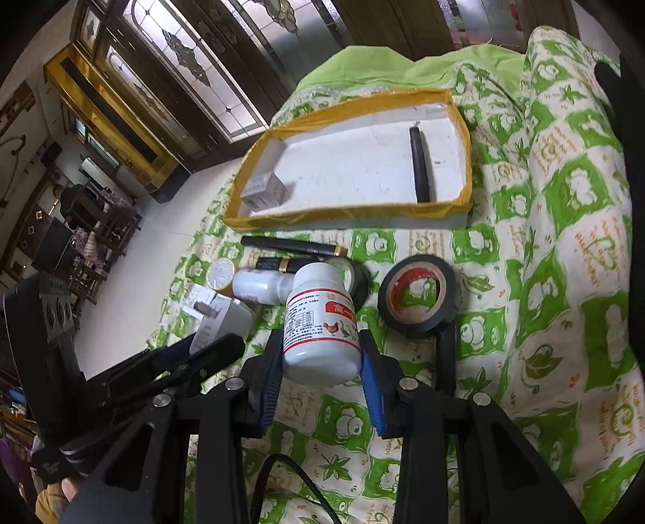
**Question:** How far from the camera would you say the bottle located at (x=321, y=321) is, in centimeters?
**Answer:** 10.3 cm

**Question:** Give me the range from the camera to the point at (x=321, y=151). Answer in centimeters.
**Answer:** 33.2 cm

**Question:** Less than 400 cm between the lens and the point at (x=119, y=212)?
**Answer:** yes

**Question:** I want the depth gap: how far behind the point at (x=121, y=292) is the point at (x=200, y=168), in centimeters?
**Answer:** 33.9 cm

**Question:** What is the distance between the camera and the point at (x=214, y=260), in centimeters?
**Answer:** 31.4 cm

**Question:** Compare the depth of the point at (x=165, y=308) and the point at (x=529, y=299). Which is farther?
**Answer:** the point at (x=165, y=308)

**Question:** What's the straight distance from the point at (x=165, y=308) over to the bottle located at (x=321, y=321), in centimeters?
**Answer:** 32.3 cm

